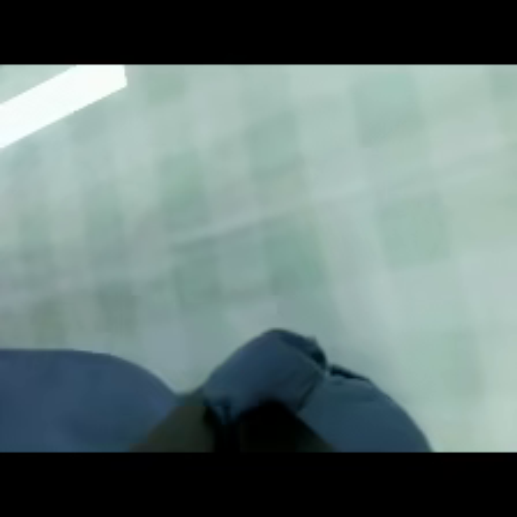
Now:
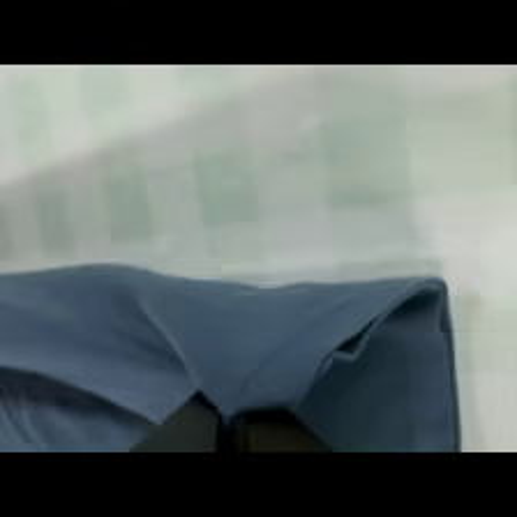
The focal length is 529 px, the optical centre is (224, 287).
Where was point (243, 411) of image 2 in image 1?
on the gripper
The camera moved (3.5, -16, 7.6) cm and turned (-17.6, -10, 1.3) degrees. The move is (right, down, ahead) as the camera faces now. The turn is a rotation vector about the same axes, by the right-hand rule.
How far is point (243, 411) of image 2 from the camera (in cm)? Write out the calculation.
Same point in image 1: it moves with the camera, so can't triangulate
Depth ≈ 16.4 cm
